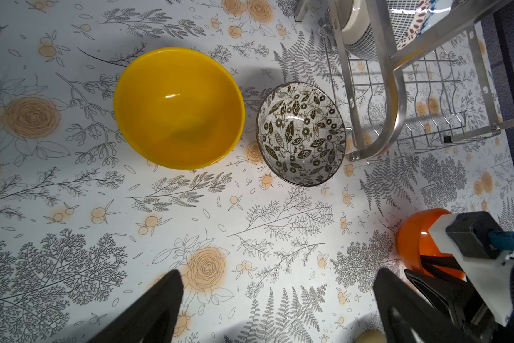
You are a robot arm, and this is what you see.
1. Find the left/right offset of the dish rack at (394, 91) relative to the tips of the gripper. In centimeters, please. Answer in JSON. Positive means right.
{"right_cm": 10.5}
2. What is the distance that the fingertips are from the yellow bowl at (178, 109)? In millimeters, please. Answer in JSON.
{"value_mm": 203}
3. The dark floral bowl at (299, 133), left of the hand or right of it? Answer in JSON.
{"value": "right"}
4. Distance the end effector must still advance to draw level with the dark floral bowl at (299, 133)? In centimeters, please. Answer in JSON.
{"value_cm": 21.0}
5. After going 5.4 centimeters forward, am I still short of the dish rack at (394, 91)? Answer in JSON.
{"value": true}
